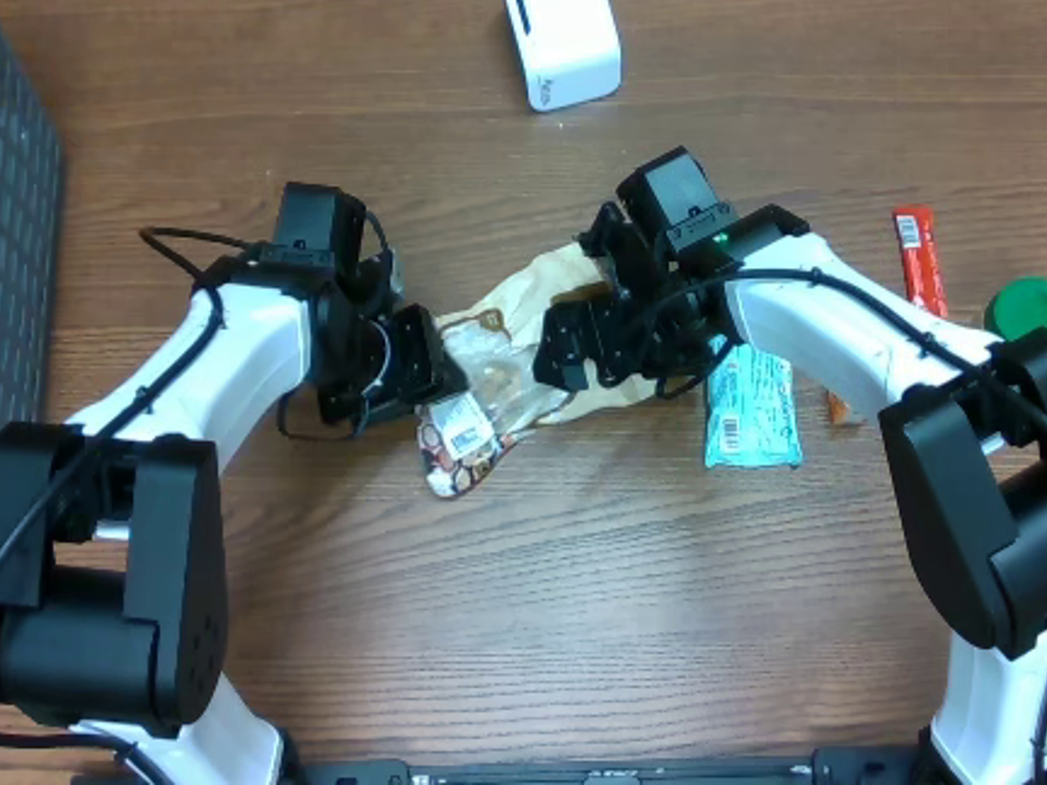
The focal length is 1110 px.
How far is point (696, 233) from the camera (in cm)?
73.7
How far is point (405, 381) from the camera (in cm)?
81.0
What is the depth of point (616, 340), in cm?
82.3
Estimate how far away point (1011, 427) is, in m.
0.537
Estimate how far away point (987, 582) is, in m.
0.489
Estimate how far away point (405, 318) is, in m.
0.825
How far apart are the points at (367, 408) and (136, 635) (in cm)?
36.9
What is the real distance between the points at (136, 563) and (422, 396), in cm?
37.9
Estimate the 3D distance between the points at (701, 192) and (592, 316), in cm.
13.3
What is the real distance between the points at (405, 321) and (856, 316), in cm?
36.7
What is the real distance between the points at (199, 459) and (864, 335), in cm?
32.4
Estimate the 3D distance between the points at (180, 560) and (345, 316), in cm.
27.5
